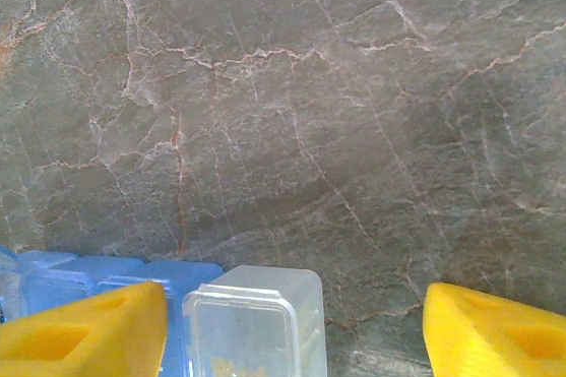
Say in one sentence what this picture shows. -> A gripper with two yellow fingers is over a grey-brown stone-like surface, with clear and blue plastic containers near the bottom left.
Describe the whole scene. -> Most of the view is a grey-brown, stone-like surface crossed by pale and rusty veins. A row of blue plastic containers sits at the lower left, with a clear, colourless one at its right end. Two yellow gripper fingers reach in from the bottom corners.
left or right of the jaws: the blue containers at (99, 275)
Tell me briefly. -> Left, judging by the image.
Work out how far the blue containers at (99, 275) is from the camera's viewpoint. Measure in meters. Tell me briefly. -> The depth is 0.108m.
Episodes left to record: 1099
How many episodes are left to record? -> 1099 episodes
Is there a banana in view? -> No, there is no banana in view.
